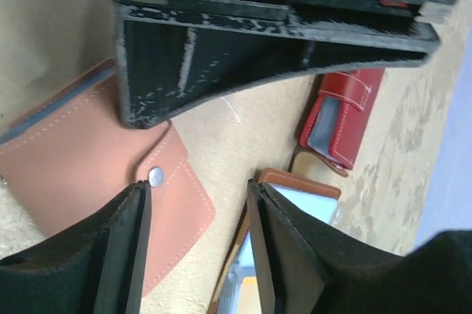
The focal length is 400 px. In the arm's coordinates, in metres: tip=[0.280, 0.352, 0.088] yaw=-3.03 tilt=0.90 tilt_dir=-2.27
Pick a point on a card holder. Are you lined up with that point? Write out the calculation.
Card holder: pixel (65, 154)
Going straight down, the gripper lands at: (102, 126)
Error right in the image ≈ -0.030 m
Error up in the image ≈ -0.001 m
Image right, in the arm's axes = (cos(yaw), sin(yaw)) = (cos(-3.03), sin(-3.03)) = (-0.994, -0.111)
Image up, in the arm's axes = (-sin(yaw), cos(yaw)) = (0.111, -0.994)
Move = error right × image right + error up × image up = -0.030 × (-0.994, -0.111) + (-0.001) × (0.111, -0.994) = (0.030, 0.004) m
New position = tip + move = (0.280, 0.352) + (0.030, 0.004) = (0.310, 0.356) m
Length of the move = √(0.030² + 0.004²) = 0.030 m
Lined up (within 0.02 m)? 0.030 ≥ 0.02, so no
